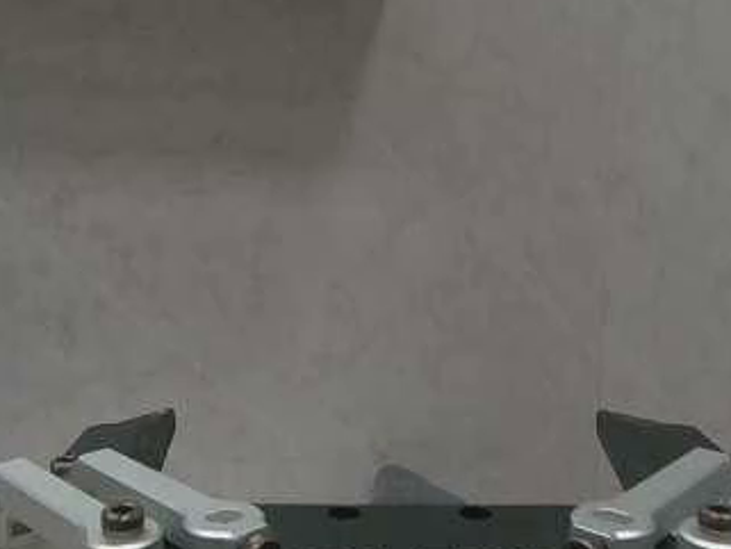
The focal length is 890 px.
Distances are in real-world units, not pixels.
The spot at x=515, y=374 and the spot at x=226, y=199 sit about 24.3 centimeters from each other.
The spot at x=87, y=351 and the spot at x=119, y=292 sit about 4.8 centimeters from each other.
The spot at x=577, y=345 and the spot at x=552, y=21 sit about 23.2 centimeters from each other.
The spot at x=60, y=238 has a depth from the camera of 61.3 centimeters.
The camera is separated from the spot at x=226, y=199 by 61.8 centimeters.
